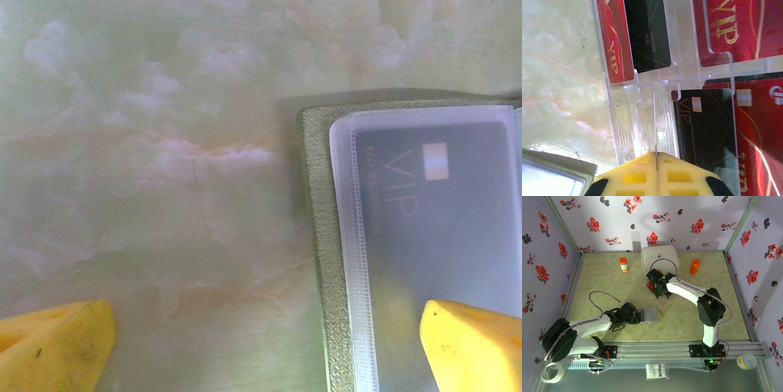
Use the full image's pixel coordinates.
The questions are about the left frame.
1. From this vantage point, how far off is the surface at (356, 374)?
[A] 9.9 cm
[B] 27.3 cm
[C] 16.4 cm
[A]
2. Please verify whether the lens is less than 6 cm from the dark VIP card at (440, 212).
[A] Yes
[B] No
[B]
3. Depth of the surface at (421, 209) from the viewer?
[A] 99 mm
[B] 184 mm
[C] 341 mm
[A]
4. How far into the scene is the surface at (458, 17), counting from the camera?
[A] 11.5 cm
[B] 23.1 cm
[A]
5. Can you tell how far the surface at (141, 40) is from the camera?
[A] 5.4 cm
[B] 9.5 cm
[B]
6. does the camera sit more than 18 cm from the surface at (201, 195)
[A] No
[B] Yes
[A]
